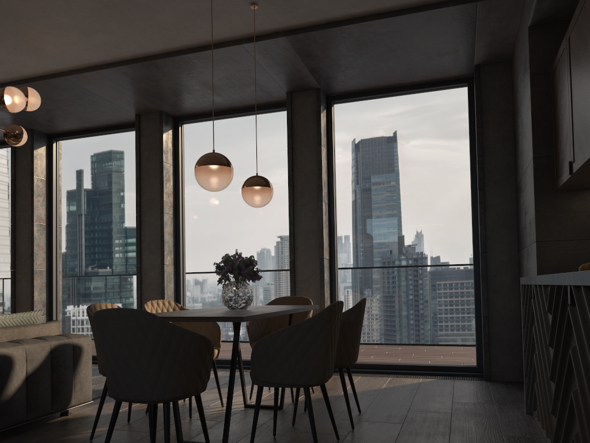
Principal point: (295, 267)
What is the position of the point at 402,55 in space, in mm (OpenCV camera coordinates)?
(980, -1941, 4641)

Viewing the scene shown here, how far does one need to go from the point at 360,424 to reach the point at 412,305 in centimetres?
218

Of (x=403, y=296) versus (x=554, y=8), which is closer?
(x=554, y=8)

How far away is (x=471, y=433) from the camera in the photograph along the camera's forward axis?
3116 mm

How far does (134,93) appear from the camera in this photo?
17.8 feet

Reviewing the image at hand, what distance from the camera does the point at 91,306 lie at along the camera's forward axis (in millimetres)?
3240

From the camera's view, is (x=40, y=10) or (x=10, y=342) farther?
(x=40, y=10)

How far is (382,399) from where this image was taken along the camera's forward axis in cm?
409

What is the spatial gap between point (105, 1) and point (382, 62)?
2444 millimetres

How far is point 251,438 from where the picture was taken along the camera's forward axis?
277 cm

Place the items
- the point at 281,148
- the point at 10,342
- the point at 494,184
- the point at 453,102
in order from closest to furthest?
the point at 10,342
the point at 494,184
the point at 453,102
the point at 281,148

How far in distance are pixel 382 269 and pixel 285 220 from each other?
4.03ft

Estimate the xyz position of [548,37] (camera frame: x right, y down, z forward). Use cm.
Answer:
(181, -164, 363)

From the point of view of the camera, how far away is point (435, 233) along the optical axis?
207 inches

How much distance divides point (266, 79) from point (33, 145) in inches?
134

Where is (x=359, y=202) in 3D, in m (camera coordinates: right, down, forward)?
(0.70, -0.71, 5.50)

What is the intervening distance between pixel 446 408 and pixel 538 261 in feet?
4.09

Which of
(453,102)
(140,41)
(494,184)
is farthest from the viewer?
(453,102)

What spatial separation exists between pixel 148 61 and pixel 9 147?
3.55m

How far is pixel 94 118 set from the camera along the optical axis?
6192 millimetres

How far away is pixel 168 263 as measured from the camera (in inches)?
235

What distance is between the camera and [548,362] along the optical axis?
8.50 ft

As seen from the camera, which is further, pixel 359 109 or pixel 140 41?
pixel 359 109
